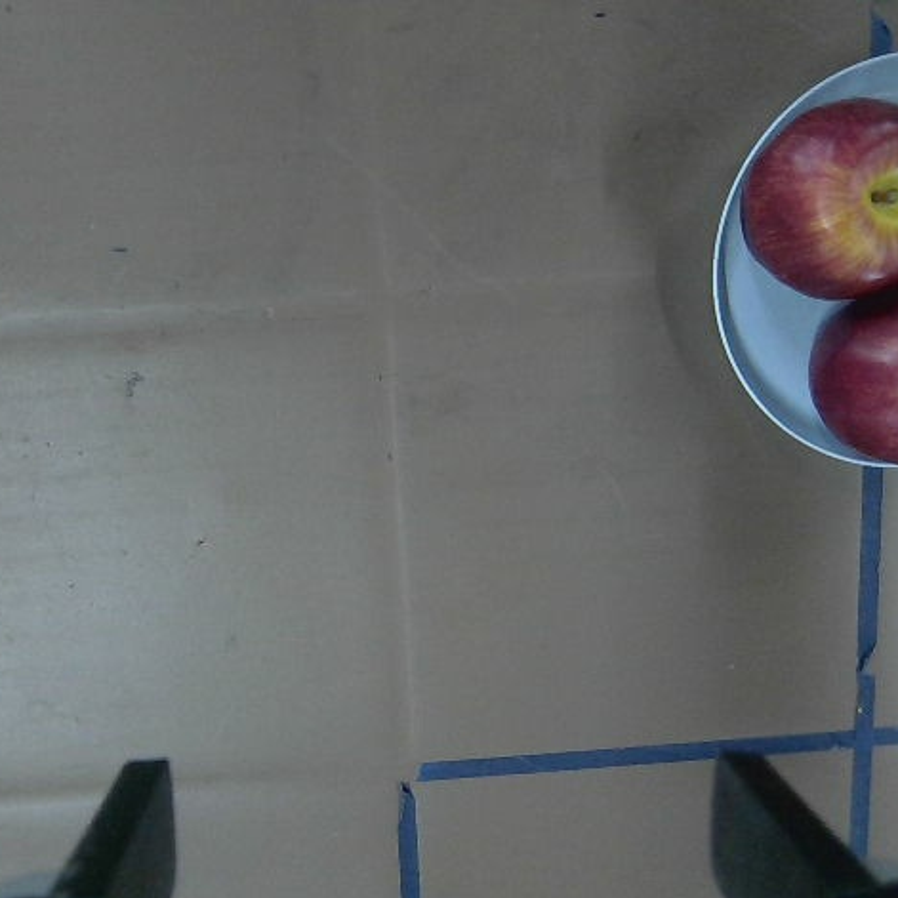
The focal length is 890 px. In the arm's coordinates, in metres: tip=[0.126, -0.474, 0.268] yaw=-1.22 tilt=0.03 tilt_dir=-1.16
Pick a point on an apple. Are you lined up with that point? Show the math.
Apple: pixel (853, 195)
Going straight down, the gripper lands at: (387, 522)
Error right in the image ≈ 0.179 m
Error up in the image ≈ 0.137 m
Image right, in the arm's axes = (cos(yaw), sin(yaw)) = (cos(-1.22), sin(-1.22)) = (0.344, -0.939)
Image up, in the arm's axes = (-sin(yaw), cos(yaw)) = (0.939, 0.344)
Move = error right * image right + error up * image up = 0.179 * (0.344, -0.939) + 0.137 * (0.939, 0.344) = (0.190, -0.121) m
New position = tip + move = (0.126, -0.474) + (0.190, -0.121) = (0.316, -0.595) m
Distance to move = sqrt(0.190^2 + (-0.121)^2) = 0.225 m
Lined up (within 0.02 m)? 0.225 >= 0.02, so no
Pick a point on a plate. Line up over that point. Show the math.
Plate: pixel (769, 323)
Going straight down, the gripper lands at: (387, 522)
Error right in the image ≈ 0.177 m
Error up in the image ≈ 0.092 m
Image right, in the arm's axes = (cos(yaw), sin(yaw)) = (cos(-1.22), sin(-1.22)) = (0.344, -0.939)
Image up, in the arm's axes = (-sin(yaw), cos(yaw)) = (0.939, 0.344)
Move = error right * image right + error up * image up = 0.177 * (0.344, -0.939) + 0.092 * (0.939, 0.344) = (0.147, -0.135) m
New position = tip + move = (0.126, -0.474) + (0.147, -0.135) = (0.273, -0.609) m
Distance to move = sqrt(0.147^2 + (-0.135)^2) = 0.200 m
Lined up before moving (within 0.02 m)? 0.200 >= 0.02, so no
